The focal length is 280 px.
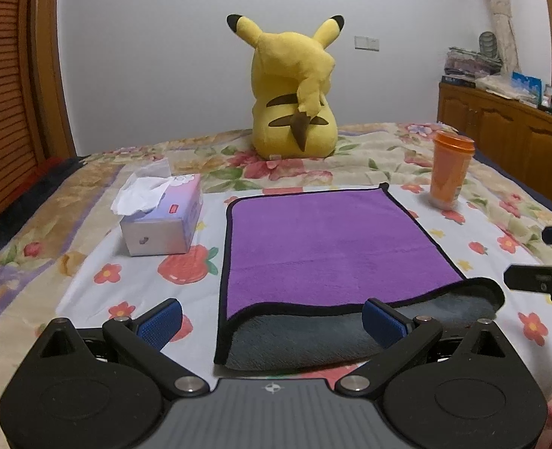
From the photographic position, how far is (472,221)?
16.39 inches

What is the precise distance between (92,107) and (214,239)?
1698 mm

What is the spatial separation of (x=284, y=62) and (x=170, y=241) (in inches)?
19.71

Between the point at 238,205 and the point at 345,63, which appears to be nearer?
the point at 238,205

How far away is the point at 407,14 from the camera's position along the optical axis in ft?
4.294

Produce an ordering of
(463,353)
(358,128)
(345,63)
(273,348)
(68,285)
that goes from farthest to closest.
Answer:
(345,63) → (358,128) → (68,285) → (273,348) → (463,353)

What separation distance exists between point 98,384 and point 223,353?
161 mm

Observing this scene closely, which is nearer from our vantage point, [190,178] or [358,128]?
[190,178]

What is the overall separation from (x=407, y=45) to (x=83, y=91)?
213.4 cm

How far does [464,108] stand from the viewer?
138.8 cm

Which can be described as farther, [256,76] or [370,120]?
[370,120]

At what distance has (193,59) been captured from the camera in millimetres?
1390

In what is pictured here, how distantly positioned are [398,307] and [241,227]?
0.243m

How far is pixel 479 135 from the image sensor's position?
4.305 feet

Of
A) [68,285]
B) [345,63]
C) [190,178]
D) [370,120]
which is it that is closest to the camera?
[68,285]

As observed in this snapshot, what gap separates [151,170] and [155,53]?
1.407m

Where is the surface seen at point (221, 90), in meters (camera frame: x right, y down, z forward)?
(-0.324, -0.799, 1.516)

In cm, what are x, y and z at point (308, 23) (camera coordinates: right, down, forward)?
(19.7, -120.4, 135.0)

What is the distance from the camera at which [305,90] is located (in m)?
0.617

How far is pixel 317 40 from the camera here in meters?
0.696

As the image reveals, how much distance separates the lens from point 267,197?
1.592ft

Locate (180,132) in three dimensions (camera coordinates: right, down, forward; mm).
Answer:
(-595, -580, 1615)

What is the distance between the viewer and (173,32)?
127.6 centimetres
